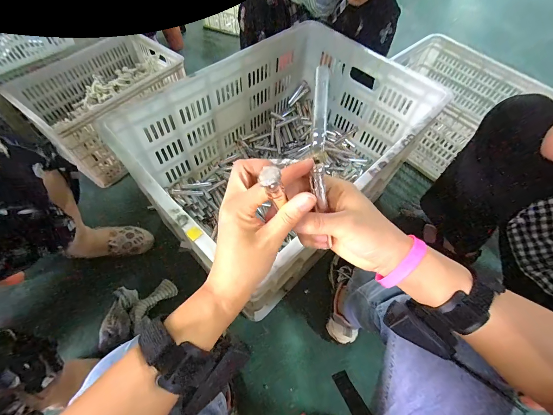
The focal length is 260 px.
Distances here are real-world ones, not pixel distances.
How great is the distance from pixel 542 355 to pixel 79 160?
104.4 centimetres

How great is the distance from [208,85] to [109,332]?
67.1 centimetres

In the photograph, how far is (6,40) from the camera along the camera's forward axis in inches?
26.57

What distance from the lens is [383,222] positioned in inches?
9.70

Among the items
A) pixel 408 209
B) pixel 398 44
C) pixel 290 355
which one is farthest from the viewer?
pixel 398 44

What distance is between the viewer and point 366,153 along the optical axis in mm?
903

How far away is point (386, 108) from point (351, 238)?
647mm

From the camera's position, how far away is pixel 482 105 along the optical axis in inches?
39.11

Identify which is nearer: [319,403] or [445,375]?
[445,375]

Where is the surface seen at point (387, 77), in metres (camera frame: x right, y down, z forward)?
(0.296, -0.345, 0.696)

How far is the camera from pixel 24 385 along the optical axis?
373 mm

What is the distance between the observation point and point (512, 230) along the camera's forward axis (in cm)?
50.6

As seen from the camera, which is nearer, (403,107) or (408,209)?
(403,107)

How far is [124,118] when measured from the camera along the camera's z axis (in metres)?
0.544

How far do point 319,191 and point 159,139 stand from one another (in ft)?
1.737

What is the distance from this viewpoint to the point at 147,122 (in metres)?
0.586

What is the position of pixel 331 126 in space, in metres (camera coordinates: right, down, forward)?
(0.194, -0.288, 0.925)

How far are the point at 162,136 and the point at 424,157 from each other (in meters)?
0.903

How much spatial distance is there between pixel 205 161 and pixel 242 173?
615 millimetres

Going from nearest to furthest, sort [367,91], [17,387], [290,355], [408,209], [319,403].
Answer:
[17,387] < [319,403] < [290,355] < [367,91] < [408,209]

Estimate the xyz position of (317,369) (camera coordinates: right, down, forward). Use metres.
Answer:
(0.105, 0.411, 0.663)

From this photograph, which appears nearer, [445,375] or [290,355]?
[445,375]

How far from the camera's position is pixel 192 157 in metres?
0.767
